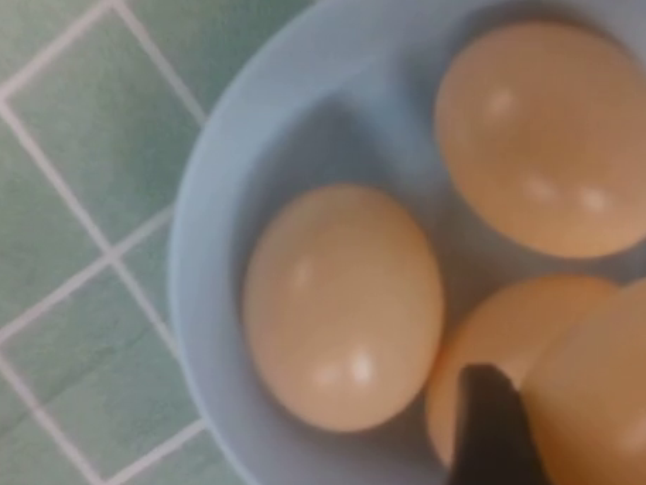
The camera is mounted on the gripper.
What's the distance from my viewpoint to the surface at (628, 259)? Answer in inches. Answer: 8.1 in
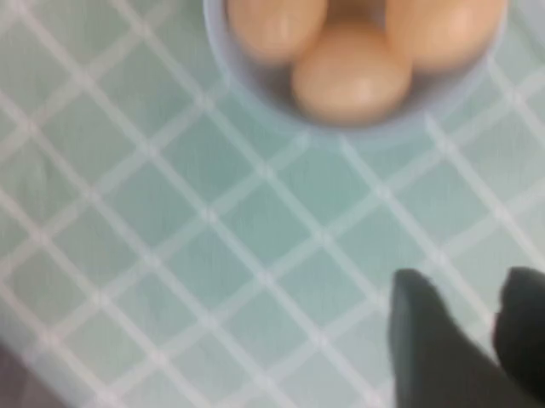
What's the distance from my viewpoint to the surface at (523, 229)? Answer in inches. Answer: 10.8 in
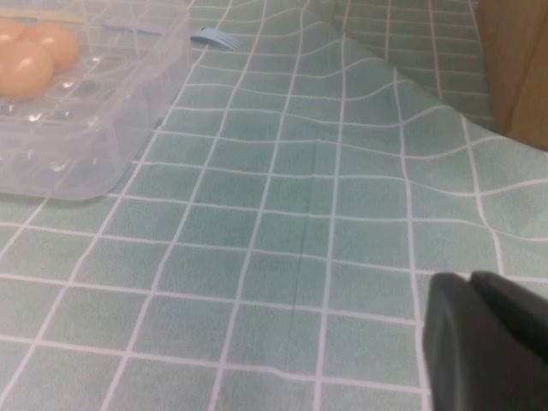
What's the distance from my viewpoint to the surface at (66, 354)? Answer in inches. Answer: 10.3 in
